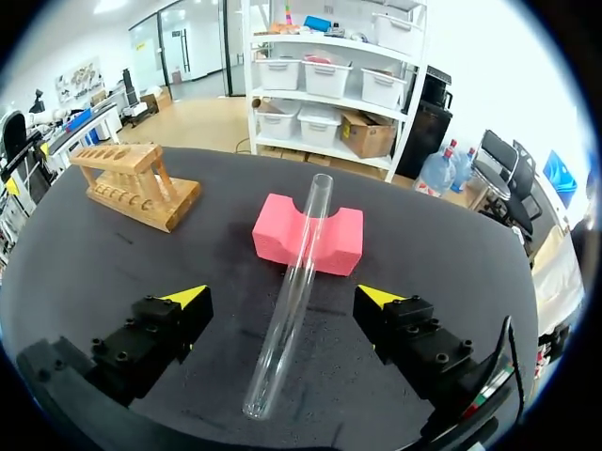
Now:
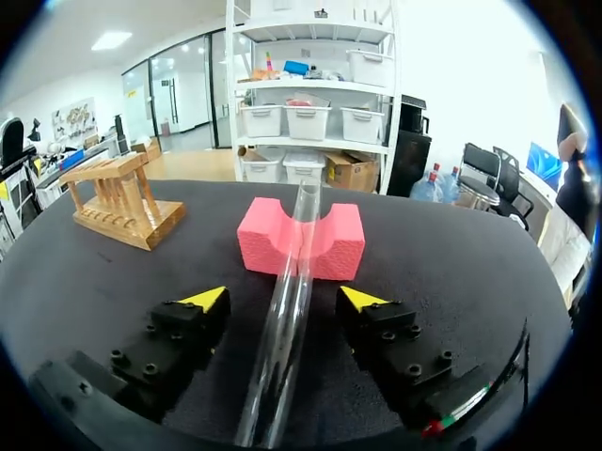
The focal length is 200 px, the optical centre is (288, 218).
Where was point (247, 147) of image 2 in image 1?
[262, 99]
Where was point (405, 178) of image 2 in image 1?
[421, 148]
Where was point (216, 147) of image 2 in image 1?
[230, 94]
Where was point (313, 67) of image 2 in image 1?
[336, 24]
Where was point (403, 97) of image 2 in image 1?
[429, 68]
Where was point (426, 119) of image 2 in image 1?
[449, 95]
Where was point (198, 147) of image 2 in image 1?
[211, 94]
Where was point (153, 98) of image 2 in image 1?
[163, 49]
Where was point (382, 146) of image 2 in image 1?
[401, 112]
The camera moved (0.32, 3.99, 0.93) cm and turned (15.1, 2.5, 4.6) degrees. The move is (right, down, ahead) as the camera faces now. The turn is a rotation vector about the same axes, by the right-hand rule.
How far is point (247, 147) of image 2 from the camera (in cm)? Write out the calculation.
Match in image 1: (262, 99)
Lens distortion: too large to triangulate
Depth ≈ 137.2 cm
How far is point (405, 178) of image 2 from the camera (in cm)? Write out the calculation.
Match in image 1: (421, 148)
Lens distortion: too large to triangulate
Depth ≈ 140.0 cm
